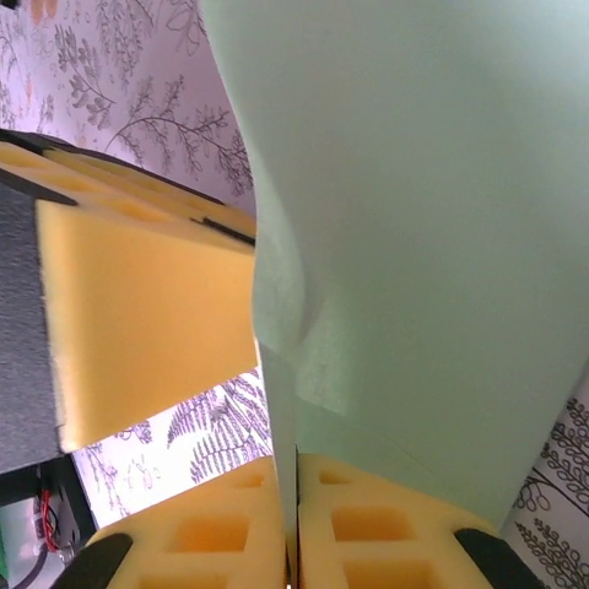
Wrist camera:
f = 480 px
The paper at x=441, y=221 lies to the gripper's right.
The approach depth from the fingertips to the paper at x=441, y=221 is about 11 mm.
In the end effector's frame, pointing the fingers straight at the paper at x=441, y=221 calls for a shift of 26 mm right and 48 mm up.
